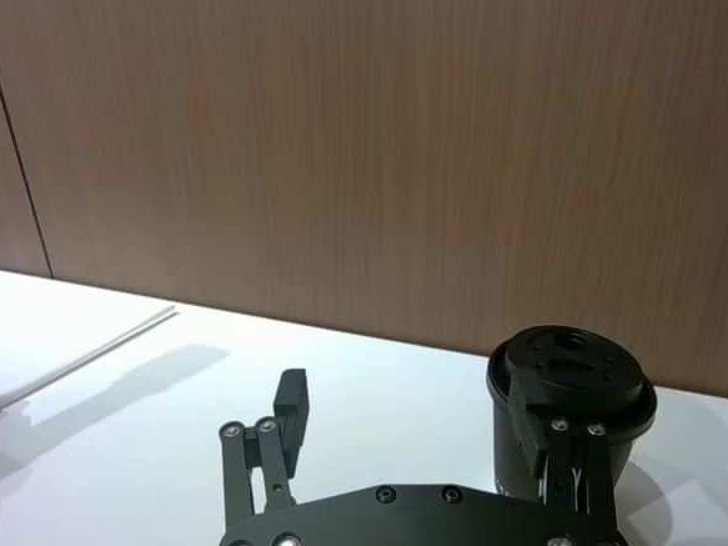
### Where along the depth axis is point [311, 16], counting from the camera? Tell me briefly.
Looking through the camera, point [311, 16] is about 404 millimeters away.

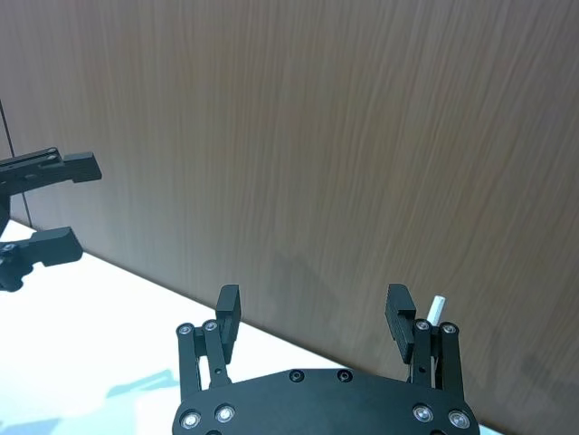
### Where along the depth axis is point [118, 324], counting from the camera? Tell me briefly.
Looking through the camera, point [118, 324] is about 440 millimeters away.

